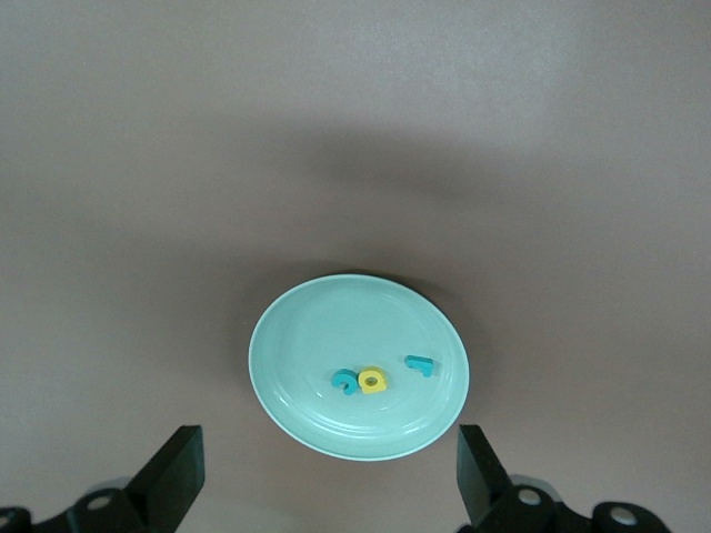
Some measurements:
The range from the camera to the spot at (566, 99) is 12.0 inches.
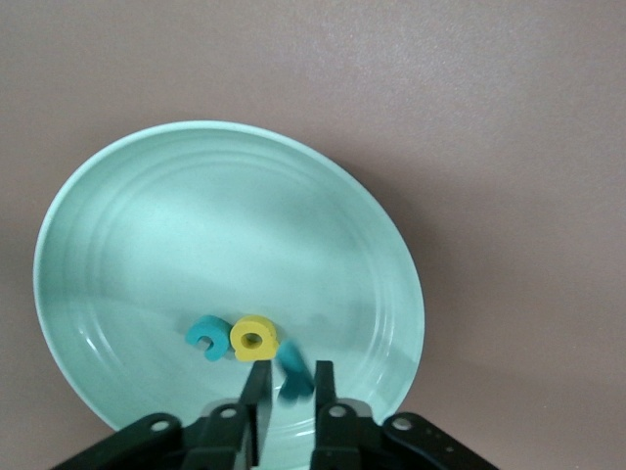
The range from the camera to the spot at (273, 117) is 7.2 inches.
